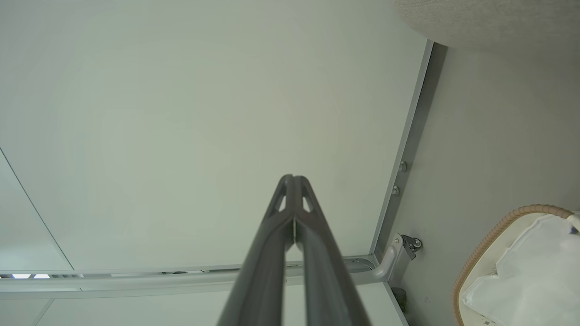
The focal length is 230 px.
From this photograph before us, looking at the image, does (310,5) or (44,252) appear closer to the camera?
(310,5)

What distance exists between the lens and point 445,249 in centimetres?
63.8

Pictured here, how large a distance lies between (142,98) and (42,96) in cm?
24.8

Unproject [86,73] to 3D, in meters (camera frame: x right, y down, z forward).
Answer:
(-0.495, -0.218, 0.534)

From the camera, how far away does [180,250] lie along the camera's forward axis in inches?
32.73

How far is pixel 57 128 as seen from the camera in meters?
0.579

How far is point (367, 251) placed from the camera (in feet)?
3.083

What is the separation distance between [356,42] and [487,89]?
31.4 cm

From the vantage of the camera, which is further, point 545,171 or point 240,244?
point 240,244

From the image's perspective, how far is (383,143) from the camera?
711 mm

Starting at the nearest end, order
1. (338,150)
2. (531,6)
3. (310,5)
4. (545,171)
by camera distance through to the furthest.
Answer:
(531,6) → (545,171) → (310,5) → (338,150)

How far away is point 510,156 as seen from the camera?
0.459 meters

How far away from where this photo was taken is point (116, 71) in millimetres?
543

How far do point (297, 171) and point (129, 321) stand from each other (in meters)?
0.696

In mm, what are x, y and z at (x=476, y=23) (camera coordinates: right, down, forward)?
(170, -127, 204)

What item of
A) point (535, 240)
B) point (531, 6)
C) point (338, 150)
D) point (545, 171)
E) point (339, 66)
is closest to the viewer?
point (531, 6)

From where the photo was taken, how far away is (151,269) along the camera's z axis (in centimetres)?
86.0

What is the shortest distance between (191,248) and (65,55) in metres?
0.677

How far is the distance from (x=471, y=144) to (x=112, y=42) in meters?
0.885

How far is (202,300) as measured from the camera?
74.0cm

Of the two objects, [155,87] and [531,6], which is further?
[155,87]

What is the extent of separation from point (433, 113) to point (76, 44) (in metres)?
0.949

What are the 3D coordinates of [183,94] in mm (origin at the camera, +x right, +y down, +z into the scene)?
(-277, -177, 591)
